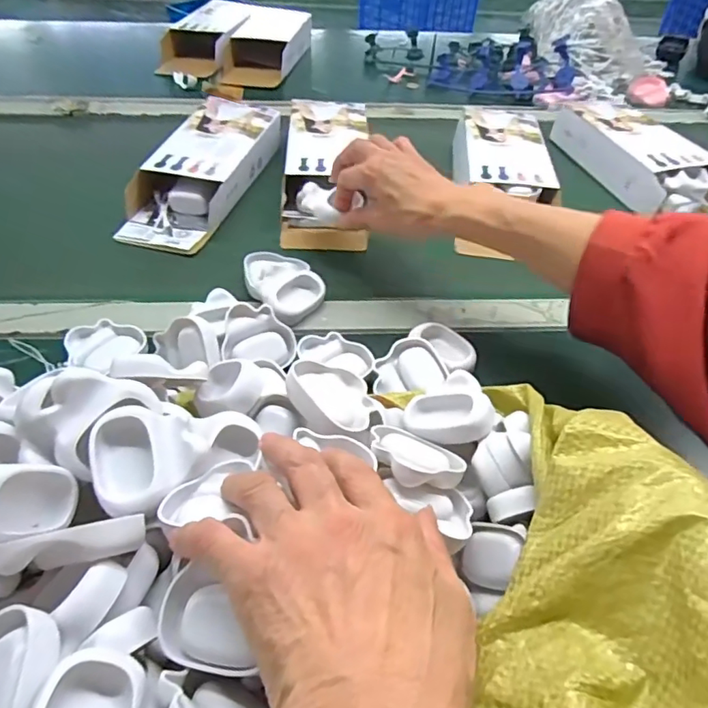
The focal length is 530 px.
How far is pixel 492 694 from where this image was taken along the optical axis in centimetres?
20.2

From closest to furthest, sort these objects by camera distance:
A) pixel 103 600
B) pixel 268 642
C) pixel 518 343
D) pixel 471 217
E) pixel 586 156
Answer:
1. pixel 268 642
2. pixel 103 600
3. pixel 471 217
4. pixel 518 343
5. pixel 586 156

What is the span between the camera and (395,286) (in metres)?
0.547

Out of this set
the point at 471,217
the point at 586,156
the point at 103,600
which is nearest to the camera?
the point at 103,600

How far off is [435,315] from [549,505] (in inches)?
10.53

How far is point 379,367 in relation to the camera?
0.432 meters

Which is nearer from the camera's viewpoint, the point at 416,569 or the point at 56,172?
the point at 416,569

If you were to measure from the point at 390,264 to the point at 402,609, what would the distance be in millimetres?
411

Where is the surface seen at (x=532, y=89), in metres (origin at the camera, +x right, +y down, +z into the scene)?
(0.277, -0.411, 0.823)

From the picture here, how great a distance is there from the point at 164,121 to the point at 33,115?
0.174 m

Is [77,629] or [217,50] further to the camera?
[217,50]

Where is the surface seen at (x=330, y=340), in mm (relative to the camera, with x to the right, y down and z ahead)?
(-21, -12, 458)

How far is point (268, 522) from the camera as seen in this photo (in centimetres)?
22.7

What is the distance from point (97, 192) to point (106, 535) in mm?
644

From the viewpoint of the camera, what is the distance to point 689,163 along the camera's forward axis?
0.630 meters

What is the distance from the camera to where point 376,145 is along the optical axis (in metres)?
0.475

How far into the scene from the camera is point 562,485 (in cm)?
25.2

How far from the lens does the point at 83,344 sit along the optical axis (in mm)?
436

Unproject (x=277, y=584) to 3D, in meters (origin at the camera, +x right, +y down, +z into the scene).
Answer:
(-0.029, 0.086, 0.199)

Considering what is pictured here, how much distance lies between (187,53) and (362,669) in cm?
95.7

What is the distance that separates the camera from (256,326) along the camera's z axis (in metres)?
0.437

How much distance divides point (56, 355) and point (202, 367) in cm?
16.6
